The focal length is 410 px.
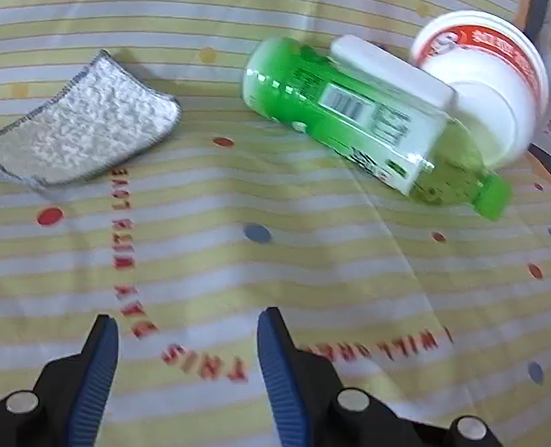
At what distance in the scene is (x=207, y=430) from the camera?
140 millimetres

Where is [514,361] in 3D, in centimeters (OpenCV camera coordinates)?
(14.5, 7.8, 20.3)

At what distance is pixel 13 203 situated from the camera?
20.7cm

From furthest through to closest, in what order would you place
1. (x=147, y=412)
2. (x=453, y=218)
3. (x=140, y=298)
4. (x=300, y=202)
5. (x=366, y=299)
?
(x=453, y=218)
(x=300, y=202)
(x=366, y=299)
(x=140, y=298)
(x=147, y=412)

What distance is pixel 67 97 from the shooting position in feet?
0.918

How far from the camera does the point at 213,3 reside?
0.283 metres

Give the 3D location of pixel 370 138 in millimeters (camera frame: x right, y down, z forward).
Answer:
(65, -56, 265)

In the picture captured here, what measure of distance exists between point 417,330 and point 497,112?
19.9 cm

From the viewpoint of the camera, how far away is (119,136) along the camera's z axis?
26.5 cm

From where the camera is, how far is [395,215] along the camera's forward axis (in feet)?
0.869

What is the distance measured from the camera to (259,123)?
1.058ft

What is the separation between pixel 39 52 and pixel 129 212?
0.162m

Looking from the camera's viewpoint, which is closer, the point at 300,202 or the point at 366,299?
the point at 366,299

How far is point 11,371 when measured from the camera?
5.49 inches

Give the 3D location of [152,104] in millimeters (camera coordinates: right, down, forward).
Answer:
(-91, -91, 292)

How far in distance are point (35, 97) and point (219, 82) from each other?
153 mm

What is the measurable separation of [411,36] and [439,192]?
198 millimetres

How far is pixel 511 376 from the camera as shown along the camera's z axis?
19.4cm

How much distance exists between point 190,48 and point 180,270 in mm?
198

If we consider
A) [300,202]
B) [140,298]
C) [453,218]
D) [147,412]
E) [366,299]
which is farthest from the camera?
[453,218]

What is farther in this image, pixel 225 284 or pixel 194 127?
pixel 194 127

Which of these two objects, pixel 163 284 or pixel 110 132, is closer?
pixel 163 284

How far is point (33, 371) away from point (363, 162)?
0.789ft
